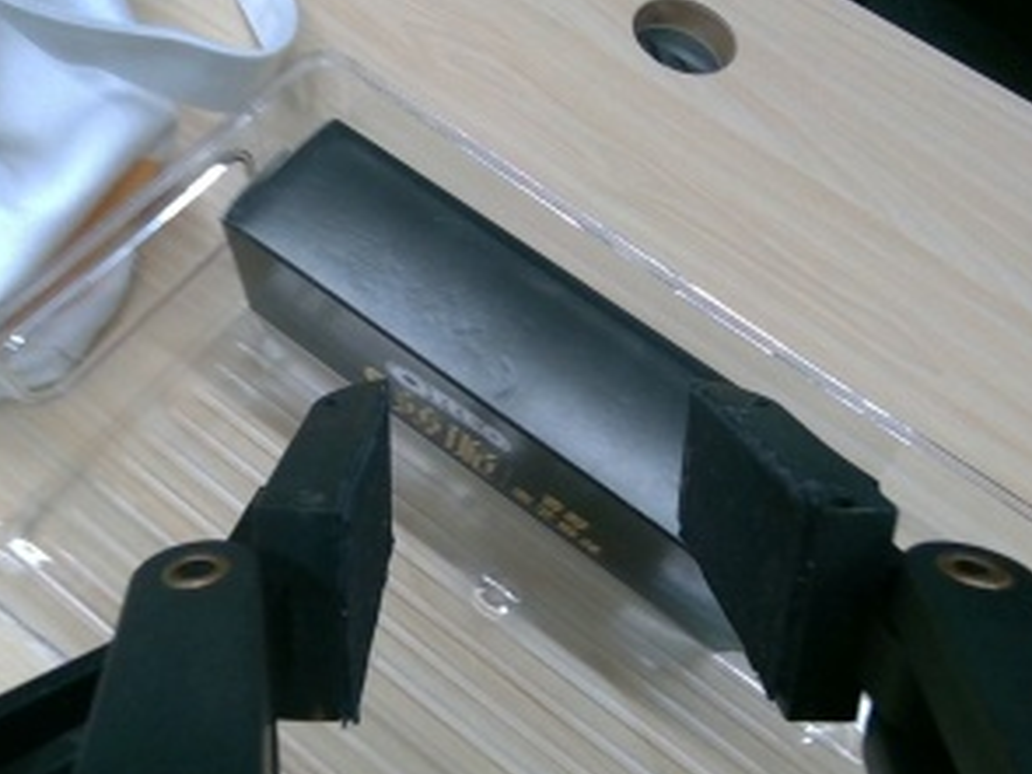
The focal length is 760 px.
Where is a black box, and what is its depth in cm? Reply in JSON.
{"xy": [540, 383], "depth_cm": 19.6}
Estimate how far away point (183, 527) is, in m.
0.230
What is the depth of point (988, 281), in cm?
31.4
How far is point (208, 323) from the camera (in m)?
0.258
